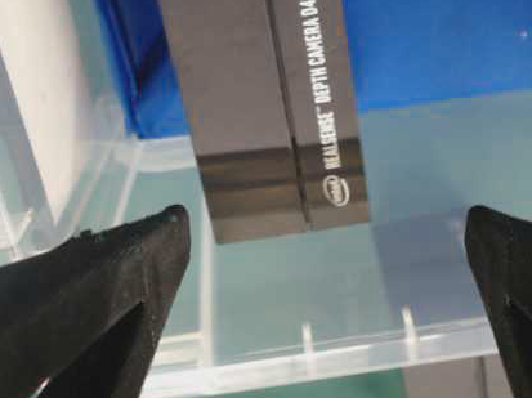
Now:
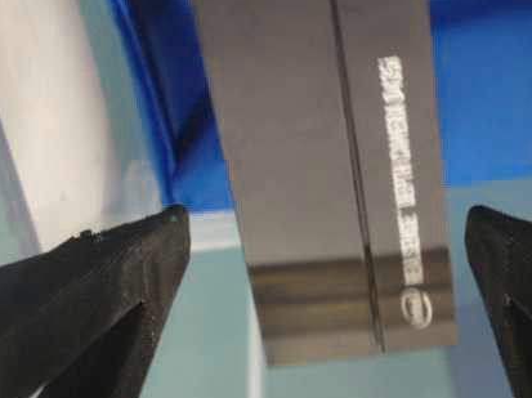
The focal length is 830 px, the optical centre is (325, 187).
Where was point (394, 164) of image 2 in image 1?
[312, 68]
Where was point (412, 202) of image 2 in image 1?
[328, 99]
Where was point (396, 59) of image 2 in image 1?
out of view
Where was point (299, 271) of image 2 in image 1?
[239, 160]
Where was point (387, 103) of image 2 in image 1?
[304, 18]
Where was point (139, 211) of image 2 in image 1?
[106, 128]
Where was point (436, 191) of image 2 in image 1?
[347, 90]
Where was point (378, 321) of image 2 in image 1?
[305, 201]
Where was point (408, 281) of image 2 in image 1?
[328, 165]
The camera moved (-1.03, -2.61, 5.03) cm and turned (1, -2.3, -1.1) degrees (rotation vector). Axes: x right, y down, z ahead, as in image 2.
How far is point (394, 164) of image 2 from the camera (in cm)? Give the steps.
Match in image 1: (312, 68)
Lens distortion: small
Without the rotation = (312, 68) rotated by (-1, 2.3, 1.1) degrees = (347, 83)
Parallax in y = 83 - 164 = -81 px
Pixels from centre = 83 - 187 = -104 px
Depth = (focal length × move down - pixels from centre × move ahead) / parallax = (830 × (-2.61) - (-104) × 5.03) / (-81) = (-2166.3 - (-523.12)) / (-81) = -1643.18 / (-81) = 20.3 cm
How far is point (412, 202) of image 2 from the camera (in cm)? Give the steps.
Match in image 1: (328, 99)
Lens distortion: small
Without the rotation = (328, 99) rotated by (-1, 2.3, 1.1) degrees = (363, 114)
Parallax in y = 114 - 202 = -88 px
Pixels from centre = 114 - 187 = -73 px
Depth = (focal length × move down - pixels from centre × move ahead) / parallax = (830 × (-2.61) - (-73) × 5.03) / (-88) = (-2166.3 - (-367.19)) / (-88) = -1799.11 / (-88) = 20.4 cm
